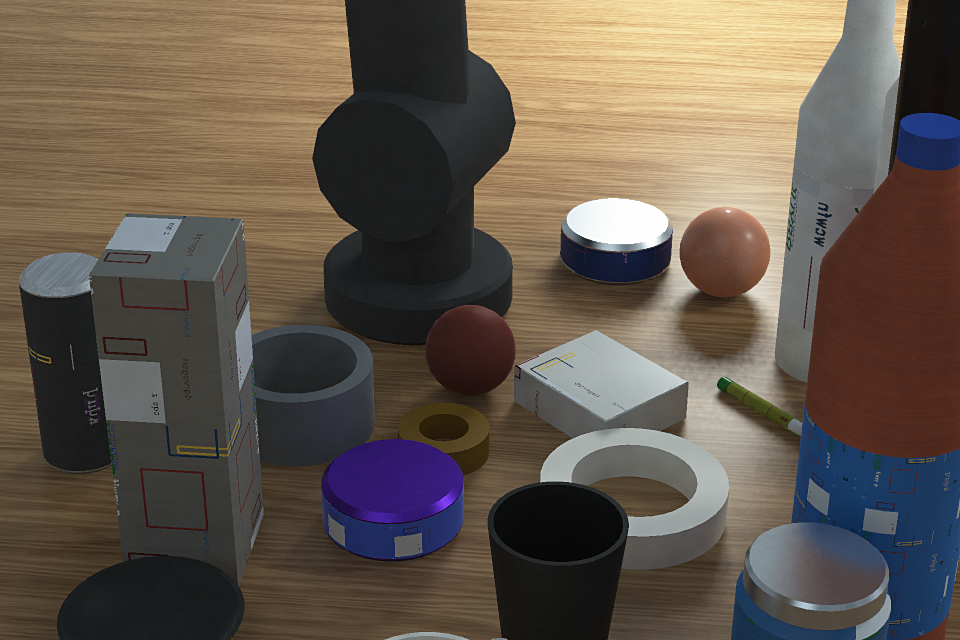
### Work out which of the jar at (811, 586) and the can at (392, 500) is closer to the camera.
Going with the jar.

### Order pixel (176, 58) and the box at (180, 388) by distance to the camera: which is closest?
The box at (180, 388) is nearer the lens.

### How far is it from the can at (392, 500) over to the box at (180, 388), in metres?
I get 0.153 metres.

